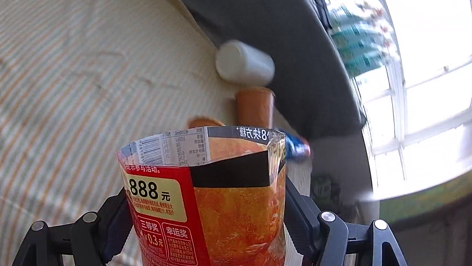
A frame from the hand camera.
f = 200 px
Q1. Horizontal direction for moving the white cup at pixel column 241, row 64 to the striped cover at pixel column 78, row 55? (left/right)
A1. left

Q2. Estimate the width of the white cup: is it above 4.1 centimetres?
A2. yes

Q3. The striped cover at pixel column 78, row 55 is where the white cup needs to go. Does it have to move closer to the camera or farther from the camera?
A3. closer

